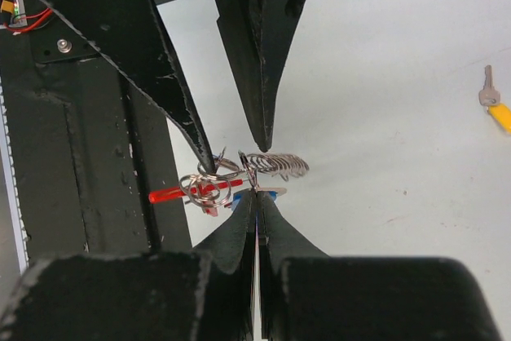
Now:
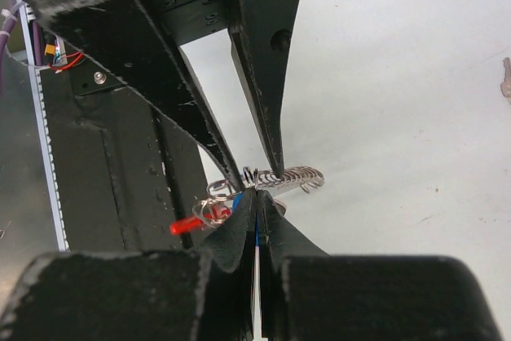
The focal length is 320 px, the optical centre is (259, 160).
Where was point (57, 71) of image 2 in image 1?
[15, 33]
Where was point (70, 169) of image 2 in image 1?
[28, 143]
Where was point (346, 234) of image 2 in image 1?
[313, 230]
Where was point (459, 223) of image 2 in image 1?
[422, 226]
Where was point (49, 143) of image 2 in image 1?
[4, 114]
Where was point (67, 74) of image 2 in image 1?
[26, 38]
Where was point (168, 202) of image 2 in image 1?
[133, 186]
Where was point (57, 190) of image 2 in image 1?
[12, 165]
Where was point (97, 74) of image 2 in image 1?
[61, 42]
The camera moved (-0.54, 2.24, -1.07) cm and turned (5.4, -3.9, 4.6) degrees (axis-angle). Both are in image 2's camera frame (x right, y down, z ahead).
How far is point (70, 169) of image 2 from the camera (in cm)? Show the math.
In image 1: (28, 143)
Lens distortion: small
Corrected for the turn = (28, 143) rotated by (-5.4, 3.9, -4.6) degrees = (60, 190)
Disparity in y = 190 - 169 = 21 px
Pixels from centre = 190 - 160 = 30 px
Depth = (focal length * move down - pixels from centre * move ahead) / disparity = (320 * 2.24 - 30 * (-1.07)) / 21 = (716.8 - (-32.1)) / 21 = 748.9 / 21 = 35.7 cm
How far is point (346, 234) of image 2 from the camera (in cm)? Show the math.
In image 1: (313, 230)
Lens distortion: small
Corrected for the turn = (313, 230) rotated by (-5.4, 3.9, -4.6) degrees = (344, 258)
Disparity in y = 258 - 234 = 24 px
Pixels from centre = 258 - 160 = 98 px
Depth = (focal length * move down - pixels from centre * move ahead) / disparity = (320 * 2.24 - 98 * (-1.07)) / 24 = (716.8 - (-104.86)) / 24 = 821.66 / 24 = 34.2 cm
